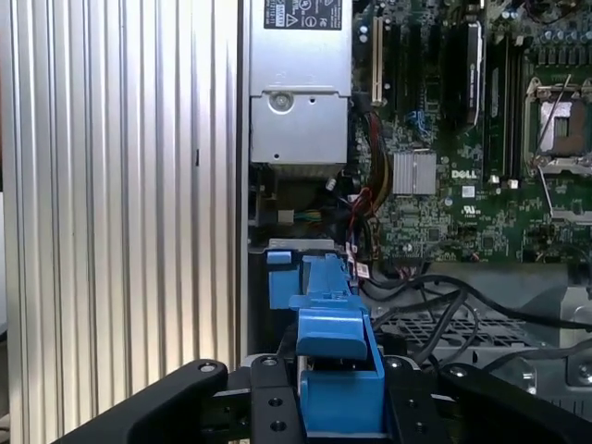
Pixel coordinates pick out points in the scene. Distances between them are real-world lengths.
Report the point-to-point distance between the spot at pixel (x=493, y=19) and the spot at pixel (x=130, y=374). -> About 53.3 cm.
At what distance from the camera does the spot at pixel (x=130, y=374) appear? -> About 40.0 cm.
distance camera the spot at pixel (x=95, y=128) -> About 39.4 cm.
Say the depth of the spot at pixel (x=163, y=59). -> About 39.5 cm.
What's the depth to the spot at pixel (x=521, y=397)? -> About 9.6 cm.
what is distance of the spot at pixel (x=493, y=19) to the camera -> About 36.5 cm.
